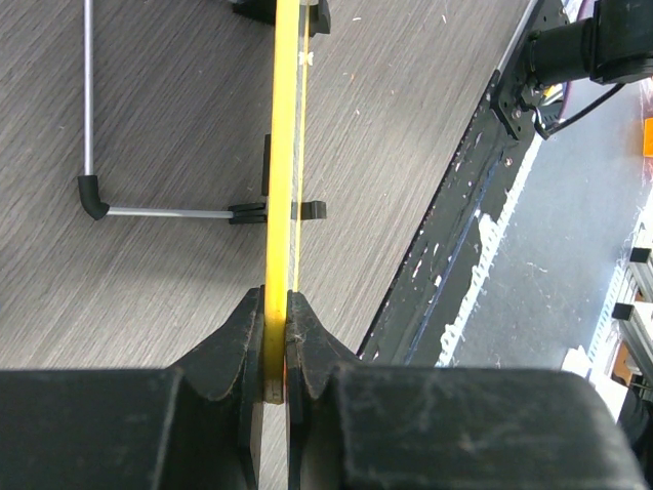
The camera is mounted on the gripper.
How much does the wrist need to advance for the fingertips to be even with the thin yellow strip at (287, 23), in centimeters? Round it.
approximately 3 cm
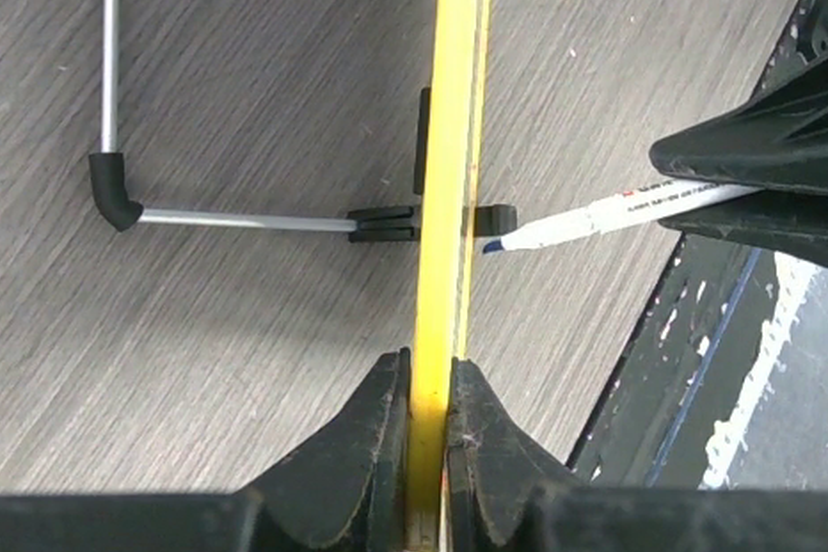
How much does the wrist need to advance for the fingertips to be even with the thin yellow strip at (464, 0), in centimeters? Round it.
approximately 2 cm
